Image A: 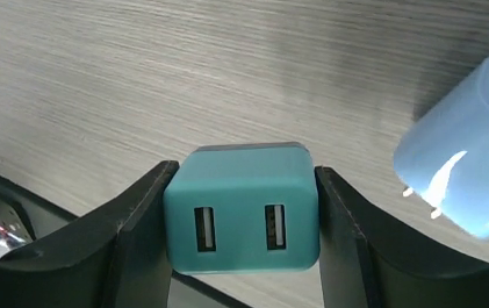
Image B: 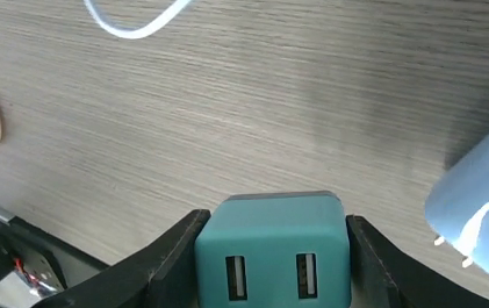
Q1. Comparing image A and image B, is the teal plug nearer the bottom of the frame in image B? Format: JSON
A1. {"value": "yes"}

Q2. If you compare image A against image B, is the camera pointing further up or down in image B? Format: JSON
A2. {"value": "up"}

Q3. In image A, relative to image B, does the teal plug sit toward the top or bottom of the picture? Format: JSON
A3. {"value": "top"}

